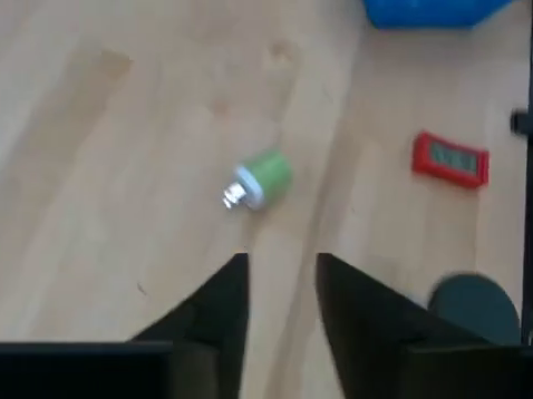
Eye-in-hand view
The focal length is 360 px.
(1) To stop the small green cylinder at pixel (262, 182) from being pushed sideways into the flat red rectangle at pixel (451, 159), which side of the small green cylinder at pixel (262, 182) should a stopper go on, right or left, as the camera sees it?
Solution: right
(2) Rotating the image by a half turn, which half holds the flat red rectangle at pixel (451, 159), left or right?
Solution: left
